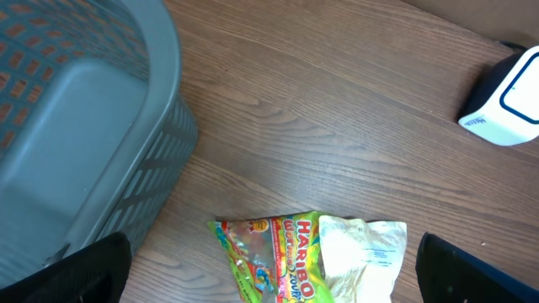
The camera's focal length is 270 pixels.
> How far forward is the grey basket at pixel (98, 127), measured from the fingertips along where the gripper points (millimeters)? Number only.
334
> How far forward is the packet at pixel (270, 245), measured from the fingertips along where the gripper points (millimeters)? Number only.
220
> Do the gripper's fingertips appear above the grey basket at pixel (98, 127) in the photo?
no
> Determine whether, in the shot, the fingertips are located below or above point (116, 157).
below
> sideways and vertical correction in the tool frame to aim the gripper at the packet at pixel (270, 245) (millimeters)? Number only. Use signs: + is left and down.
[+2, +217]
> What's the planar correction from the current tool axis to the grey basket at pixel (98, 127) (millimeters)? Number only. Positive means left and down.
[+278, +82]
